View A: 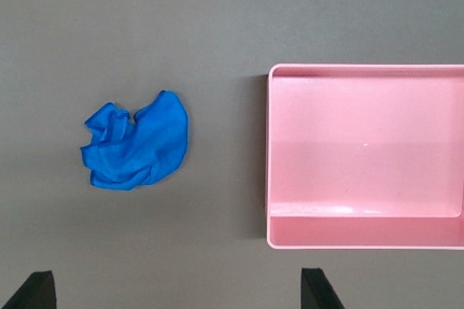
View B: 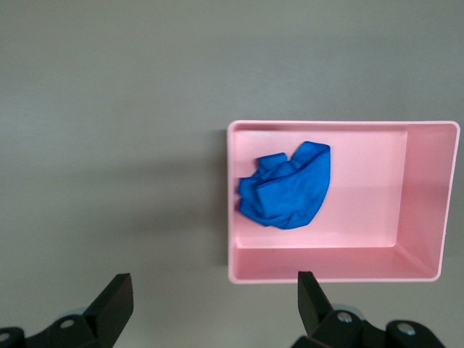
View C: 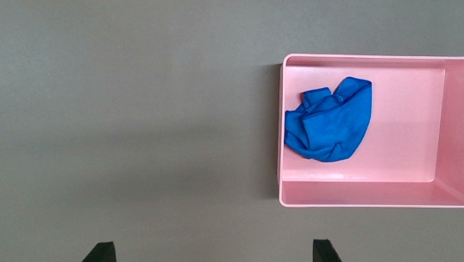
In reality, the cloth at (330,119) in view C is 150 mm wide.
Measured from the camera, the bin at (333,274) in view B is 442 mm away.
